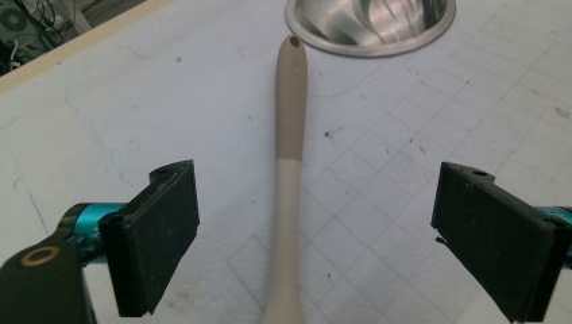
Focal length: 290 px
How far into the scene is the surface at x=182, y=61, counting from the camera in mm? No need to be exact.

approx. 256 millimeters

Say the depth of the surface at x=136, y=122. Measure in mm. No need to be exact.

approx. 221 millimeters

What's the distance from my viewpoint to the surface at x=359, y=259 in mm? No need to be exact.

approx. 149 millimeters

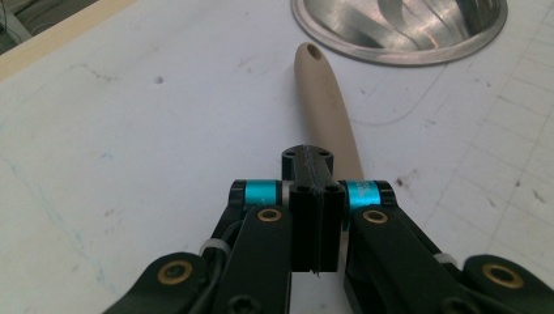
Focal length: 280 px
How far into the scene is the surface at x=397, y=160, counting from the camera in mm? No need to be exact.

approx. 140 millimeters

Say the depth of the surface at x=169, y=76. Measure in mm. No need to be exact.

approx. 184 millimeters

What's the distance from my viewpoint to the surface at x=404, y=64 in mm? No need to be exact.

approx. 172 millimeters

